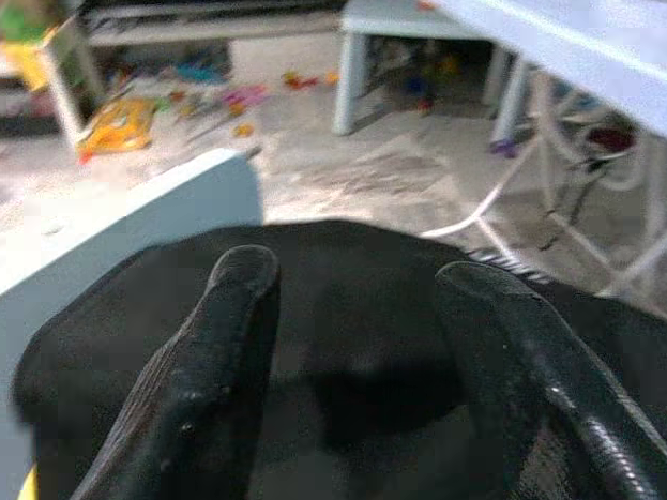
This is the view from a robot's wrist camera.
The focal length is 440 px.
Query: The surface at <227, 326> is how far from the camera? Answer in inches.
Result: Approx. 2.6 in.
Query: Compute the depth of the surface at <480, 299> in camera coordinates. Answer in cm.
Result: Approx. 7.7 cm.
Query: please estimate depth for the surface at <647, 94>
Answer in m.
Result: Approx. 0.378 m.
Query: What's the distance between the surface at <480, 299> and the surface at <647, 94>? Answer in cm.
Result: Approx. 41.5 cm.
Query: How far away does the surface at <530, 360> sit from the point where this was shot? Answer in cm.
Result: Approx. 6.3 cm.
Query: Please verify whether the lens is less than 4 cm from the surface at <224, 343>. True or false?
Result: False.
